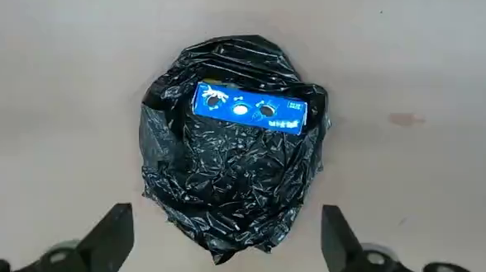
The wrinkled black bag @ 229,181 is located 443 mm from the end effector's fingertips.
